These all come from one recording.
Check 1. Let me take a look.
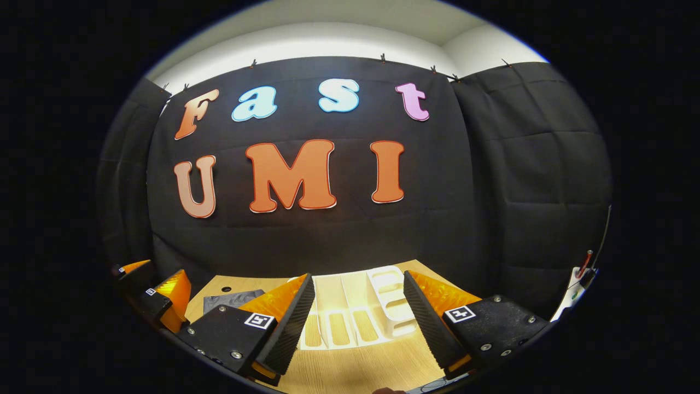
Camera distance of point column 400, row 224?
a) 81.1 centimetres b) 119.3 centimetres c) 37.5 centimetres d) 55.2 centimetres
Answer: a)
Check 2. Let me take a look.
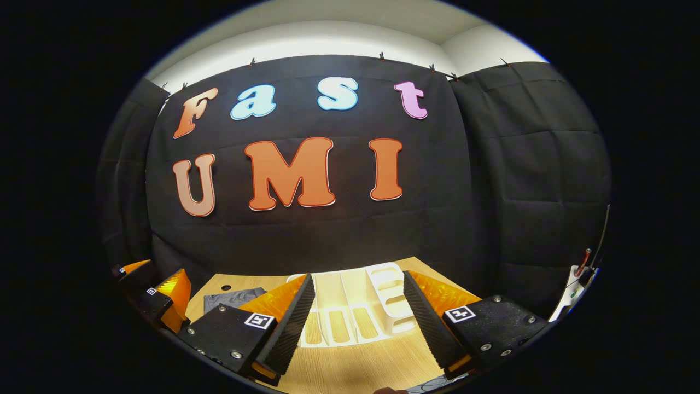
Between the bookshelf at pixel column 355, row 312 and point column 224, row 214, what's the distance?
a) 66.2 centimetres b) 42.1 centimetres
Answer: a)
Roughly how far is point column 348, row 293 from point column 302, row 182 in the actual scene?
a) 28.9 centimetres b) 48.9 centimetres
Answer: b)
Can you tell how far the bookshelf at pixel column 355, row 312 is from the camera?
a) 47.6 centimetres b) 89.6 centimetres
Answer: a)
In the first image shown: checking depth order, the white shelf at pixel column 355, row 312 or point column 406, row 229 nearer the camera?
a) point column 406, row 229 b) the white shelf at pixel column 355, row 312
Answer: b)
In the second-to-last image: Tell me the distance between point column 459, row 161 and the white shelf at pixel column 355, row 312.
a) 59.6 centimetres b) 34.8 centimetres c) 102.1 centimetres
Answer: c)
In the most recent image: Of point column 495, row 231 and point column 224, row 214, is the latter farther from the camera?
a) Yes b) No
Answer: b)
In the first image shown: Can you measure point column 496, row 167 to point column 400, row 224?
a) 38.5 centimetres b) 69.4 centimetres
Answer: b)
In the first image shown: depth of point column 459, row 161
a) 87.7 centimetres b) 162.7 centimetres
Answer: a)
